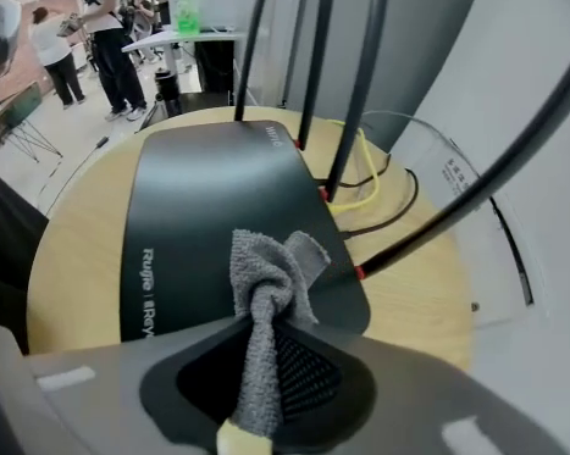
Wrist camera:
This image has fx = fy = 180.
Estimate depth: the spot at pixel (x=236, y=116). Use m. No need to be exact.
0.21 m

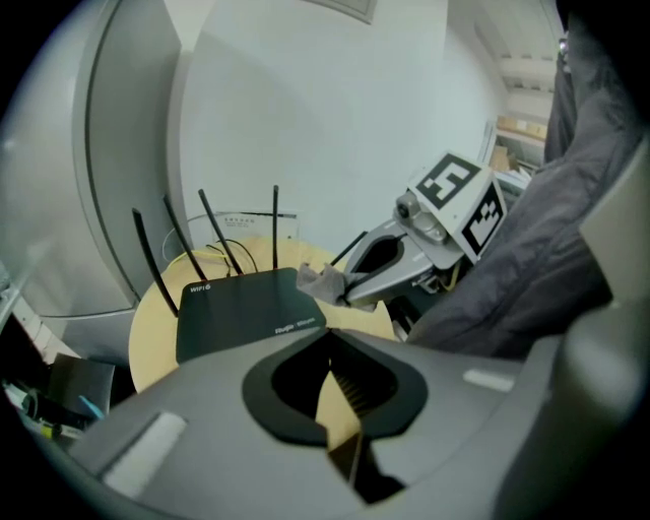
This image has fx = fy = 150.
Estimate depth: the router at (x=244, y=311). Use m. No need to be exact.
0.23 m

